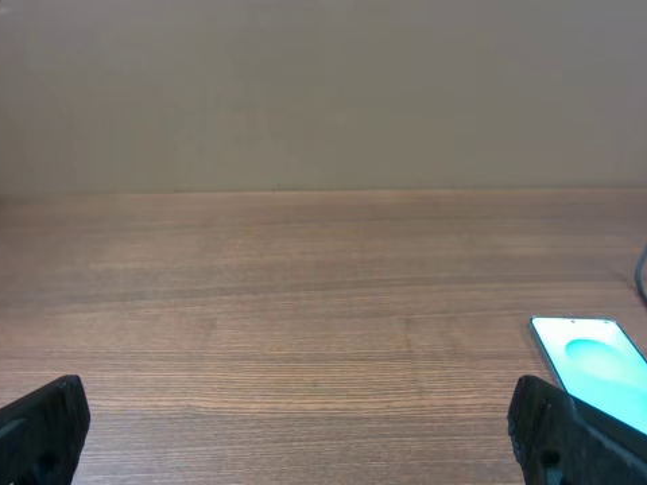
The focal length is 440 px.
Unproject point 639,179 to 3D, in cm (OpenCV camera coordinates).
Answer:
(45.8, -9.1, 64.9)

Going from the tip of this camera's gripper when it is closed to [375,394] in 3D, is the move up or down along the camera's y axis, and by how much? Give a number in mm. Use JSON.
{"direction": "down", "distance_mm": 74}

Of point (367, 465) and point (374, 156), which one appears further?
point (374, 156)

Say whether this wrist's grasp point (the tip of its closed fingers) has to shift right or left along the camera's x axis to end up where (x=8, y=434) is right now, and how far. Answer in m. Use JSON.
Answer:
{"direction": "left", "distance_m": 0.045}

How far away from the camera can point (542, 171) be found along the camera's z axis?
0.637m

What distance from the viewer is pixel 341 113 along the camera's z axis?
585 millimetres

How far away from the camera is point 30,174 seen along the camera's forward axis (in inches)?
24.08

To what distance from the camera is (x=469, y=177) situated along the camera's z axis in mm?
638

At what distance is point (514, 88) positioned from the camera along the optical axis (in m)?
0.577

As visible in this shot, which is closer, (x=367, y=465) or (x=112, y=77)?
(x=367, y=465)

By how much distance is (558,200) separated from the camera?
60.5cm

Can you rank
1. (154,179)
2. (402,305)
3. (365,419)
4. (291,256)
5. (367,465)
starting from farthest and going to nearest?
(154,179) → (291,256) → (402,305) → (365,419) → (367,465)

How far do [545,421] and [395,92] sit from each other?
0.542 meters

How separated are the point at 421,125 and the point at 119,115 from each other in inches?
16.05

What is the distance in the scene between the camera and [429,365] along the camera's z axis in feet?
1.107

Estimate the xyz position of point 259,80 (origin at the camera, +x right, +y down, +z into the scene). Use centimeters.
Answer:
(-8.3, -20.9, 55.9)

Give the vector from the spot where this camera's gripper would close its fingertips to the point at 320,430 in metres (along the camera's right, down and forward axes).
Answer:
(0.003, 0.090, 0.192)

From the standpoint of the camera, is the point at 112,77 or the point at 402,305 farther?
the point at 112,77

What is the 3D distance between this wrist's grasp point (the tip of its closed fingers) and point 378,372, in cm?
24.9

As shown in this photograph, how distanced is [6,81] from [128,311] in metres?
0.396

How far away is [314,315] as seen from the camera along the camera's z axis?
38.7 cm

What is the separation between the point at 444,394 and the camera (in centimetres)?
31.4

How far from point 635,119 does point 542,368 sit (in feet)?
1.488

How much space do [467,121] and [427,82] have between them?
0.256ft

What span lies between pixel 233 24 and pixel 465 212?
14.63 inches

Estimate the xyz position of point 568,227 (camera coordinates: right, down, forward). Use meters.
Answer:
(0.293, -0.018, 0.535)

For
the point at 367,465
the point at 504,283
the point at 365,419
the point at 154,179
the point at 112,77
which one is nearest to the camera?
the point at 367,465
